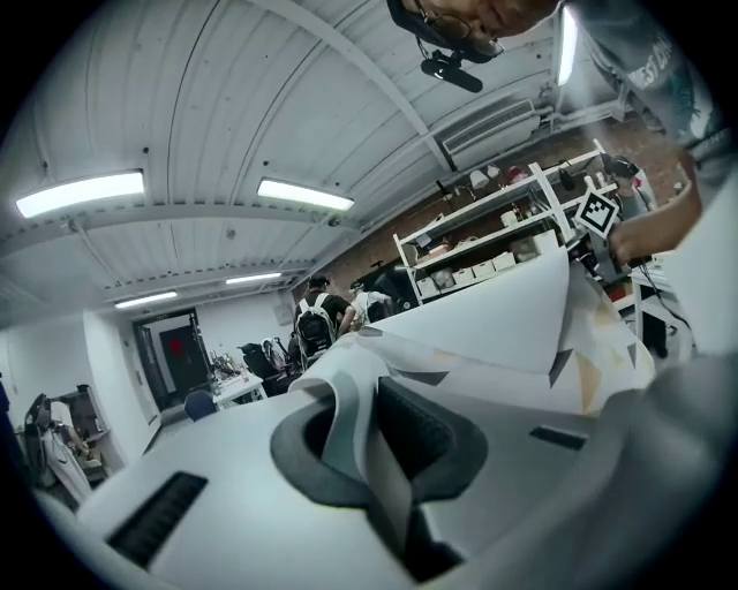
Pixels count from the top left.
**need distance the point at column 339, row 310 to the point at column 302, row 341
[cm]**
43 centimeters

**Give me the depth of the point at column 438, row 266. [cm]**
229 centimeters

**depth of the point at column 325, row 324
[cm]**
148 centimeters

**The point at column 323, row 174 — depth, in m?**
1.84 meters

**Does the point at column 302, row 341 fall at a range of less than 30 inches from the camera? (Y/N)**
N

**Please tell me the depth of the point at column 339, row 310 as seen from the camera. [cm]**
158 centimeters

